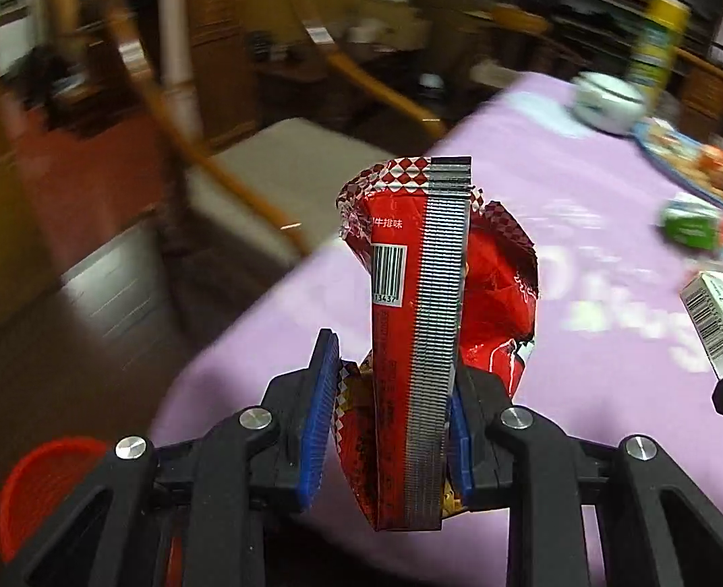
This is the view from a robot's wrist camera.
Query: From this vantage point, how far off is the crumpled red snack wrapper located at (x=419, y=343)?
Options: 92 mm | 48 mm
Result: 92 mm
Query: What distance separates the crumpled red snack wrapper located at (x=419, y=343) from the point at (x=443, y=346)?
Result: 5 mm
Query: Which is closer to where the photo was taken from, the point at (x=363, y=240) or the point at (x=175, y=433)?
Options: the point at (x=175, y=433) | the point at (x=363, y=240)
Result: the point at (x=363, y=240)
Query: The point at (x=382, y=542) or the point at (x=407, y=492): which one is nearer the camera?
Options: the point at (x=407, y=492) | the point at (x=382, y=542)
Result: the point at (x=407, y=492)
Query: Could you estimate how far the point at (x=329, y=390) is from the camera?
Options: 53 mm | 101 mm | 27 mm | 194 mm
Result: 101 mm
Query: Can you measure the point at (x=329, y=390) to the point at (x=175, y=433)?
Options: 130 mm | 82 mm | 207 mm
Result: 207 mm
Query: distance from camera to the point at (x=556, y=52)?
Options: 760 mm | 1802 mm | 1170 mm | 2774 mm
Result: 1802 mm
